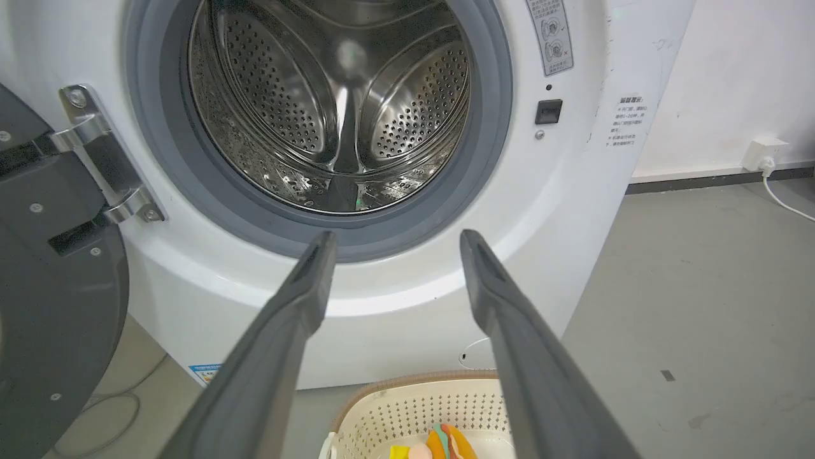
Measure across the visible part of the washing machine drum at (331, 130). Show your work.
Real span ≈ 33.5 cm
Endpoints: (146, 130), (506, 130)
Span in the image = 506 − 146 = 360 px
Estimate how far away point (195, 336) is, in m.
0.436
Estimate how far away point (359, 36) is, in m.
0.553
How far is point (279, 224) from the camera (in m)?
0.389
